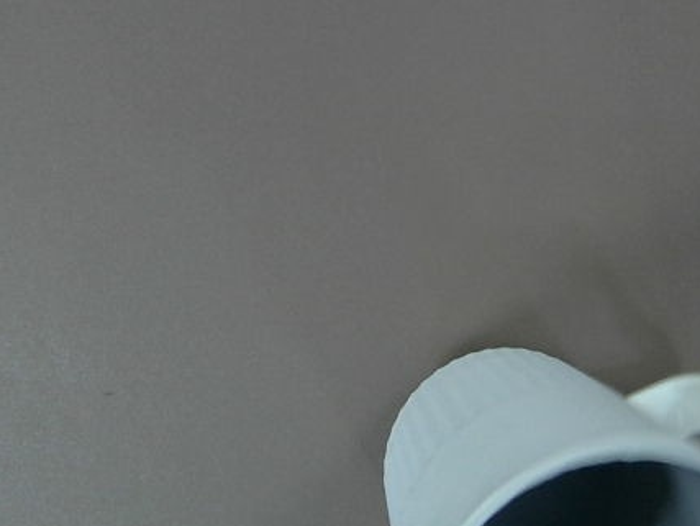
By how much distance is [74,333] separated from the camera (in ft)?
0.86

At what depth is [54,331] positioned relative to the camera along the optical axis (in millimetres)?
263

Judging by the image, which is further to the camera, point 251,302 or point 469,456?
point 251,302

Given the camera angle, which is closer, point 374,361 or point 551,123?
point 551,123

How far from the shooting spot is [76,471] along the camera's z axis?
0.27 meters

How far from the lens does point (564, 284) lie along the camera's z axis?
240 mm

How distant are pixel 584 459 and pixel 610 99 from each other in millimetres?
109

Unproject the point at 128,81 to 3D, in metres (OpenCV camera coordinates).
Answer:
(-0.070, -0.057, 0.240)

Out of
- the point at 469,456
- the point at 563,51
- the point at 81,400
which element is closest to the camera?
the point at 469,456

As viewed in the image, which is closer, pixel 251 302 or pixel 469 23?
pixel 469 23

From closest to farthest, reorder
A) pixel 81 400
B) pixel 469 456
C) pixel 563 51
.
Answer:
pixel 469 456 → pixel 563 51 → pixel 81 400

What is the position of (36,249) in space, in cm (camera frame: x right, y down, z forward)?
(-10.4, -0.5, 25.7)

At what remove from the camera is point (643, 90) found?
224mm

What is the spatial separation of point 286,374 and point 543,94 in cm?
12.3

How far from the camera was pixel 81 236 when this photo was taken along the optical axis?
0.25 meters

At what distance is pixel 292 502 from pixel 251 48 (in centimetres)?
15.3

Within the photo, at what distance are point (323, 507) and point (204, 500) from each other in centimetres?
4.2

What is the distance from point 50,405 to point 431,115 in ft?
0.54

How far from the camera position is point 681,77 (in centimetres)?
22.2

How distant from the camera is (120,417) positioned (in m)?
0.27

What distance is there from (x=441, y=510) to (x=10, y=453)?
174 millimetres

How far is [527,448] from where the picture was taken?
6.93 inches

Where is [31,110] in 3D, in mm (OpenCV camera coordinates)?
(-102, -49, 246)
